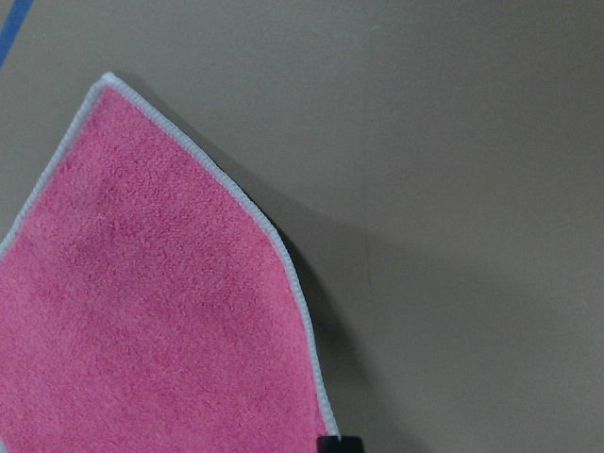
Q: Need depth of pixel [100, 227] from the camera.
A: Somewhere near 9.7 in.
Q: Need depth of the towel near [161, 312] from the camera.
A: Somewhere near 9.6 in.
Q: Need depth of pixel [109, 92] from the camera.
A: Somewhere near 9.1 in.
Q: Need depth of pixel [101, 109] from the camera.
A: Somewhere near 9.3 in.
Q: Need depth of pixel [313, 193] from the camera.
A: Somewhere near 8.5 in.
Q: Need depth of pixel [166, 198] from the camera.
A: Somewhere near 9.3 in.
